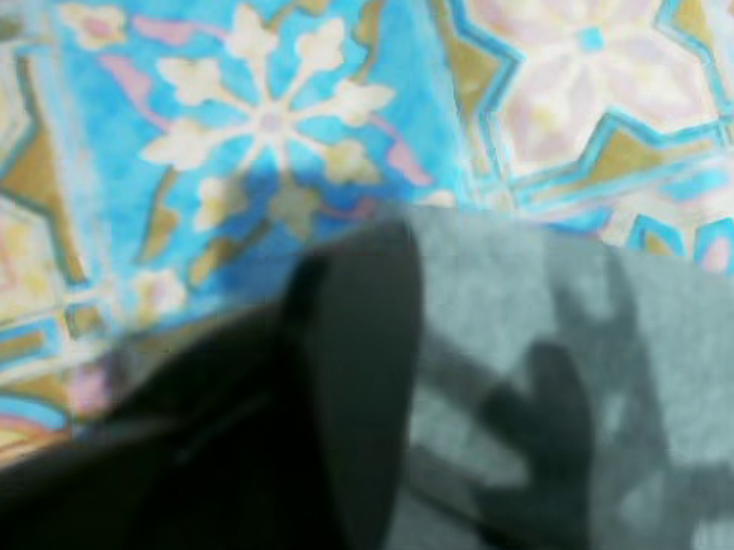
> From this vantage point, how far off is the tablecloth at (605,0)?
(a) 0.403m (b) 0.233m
b
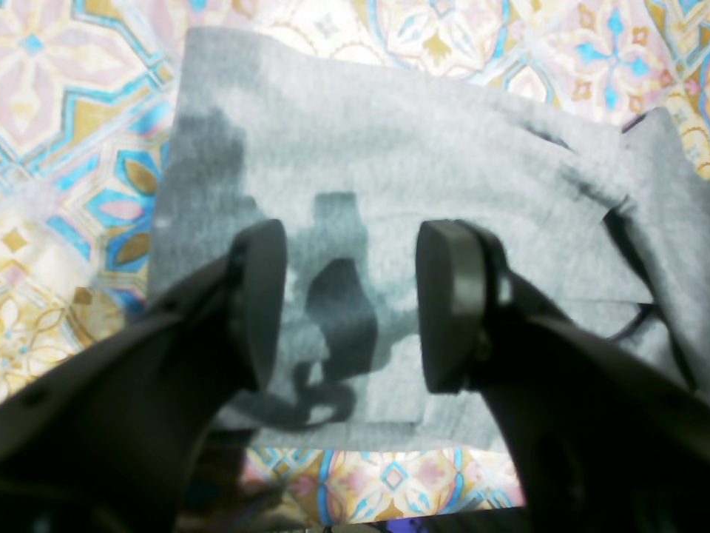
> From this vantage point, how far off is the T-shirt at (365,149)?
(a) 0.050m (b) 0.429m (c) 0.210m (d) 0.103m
c
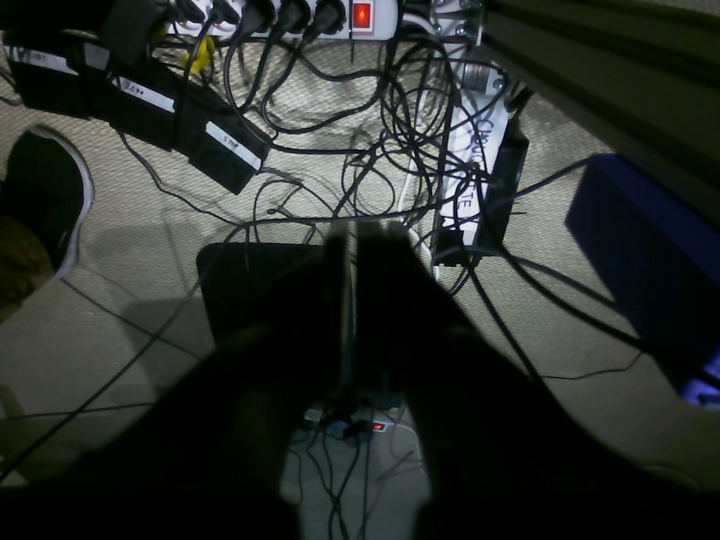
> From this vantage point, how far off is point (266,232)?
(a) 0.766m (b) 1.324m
a
